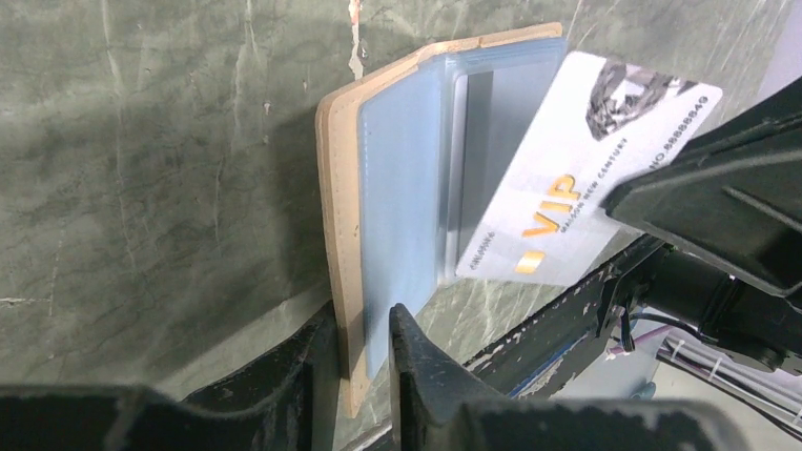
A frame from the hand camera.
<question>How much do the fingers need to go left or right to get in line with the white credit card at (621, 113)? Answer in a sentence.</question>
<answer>The lateral shift required before the jaws line up with the white credit card is 7.6 cm to the right.</answer>
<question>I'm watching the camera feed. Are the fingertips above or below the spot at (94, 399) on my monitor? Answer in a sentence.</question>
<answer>The fingertips appear above the spot at (94, 399) in the picture.</answer>
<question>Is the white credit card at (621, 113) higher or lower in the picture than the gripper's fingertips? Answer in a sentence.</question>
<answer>The white credit card at (621, 113) is higher in the picture.</answer>
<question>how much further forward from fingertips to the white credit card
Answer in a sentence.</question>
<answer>The white credit card lies ahead of the gripper tips, along the gripper axis, by 3.6 cm.</answer>
